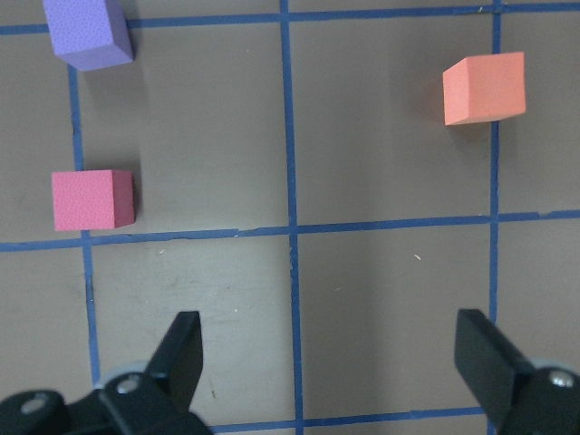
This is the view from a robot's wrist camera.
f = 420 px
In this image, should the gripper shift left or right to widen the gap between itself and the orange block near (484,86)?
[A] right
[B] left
[B]
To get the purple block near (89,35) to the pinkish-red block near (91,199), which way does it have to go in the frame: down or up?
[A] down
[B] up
[A]
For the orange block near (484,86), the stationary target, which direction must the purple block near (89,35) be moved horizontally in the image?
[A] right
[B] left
[A]
